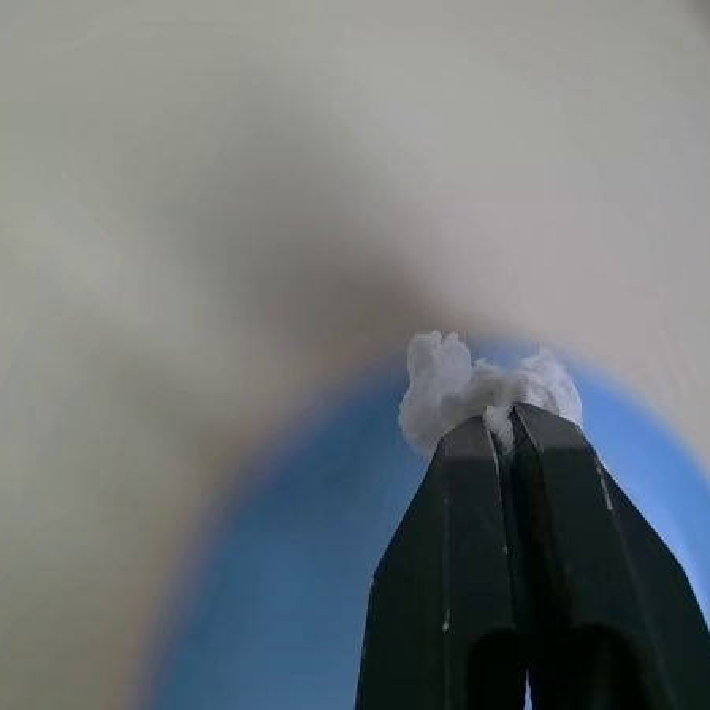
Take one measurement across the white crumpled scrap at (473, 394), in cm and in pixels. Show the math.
Physical span ~ 3.1 cm
Edge pixels: (404, 394), (579, 394)
Span in pixels = 579 - 404 = 175 px
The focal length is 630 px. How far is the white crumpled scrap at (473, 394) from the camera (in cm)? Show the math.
Depth = focal length * physical span / span in pixels = 630 * 3.1 / 175 = 11.2 cm
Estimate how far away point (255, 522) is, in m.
0.147
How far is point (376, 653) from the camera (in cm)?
5.9
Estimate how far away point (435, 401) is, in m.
0.110
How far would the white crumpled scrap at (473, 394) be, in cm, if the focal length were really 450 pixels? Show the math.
Depth = focal length * physical span / span in pixels = 450 * 3.1 / 175 = 8.0 cm
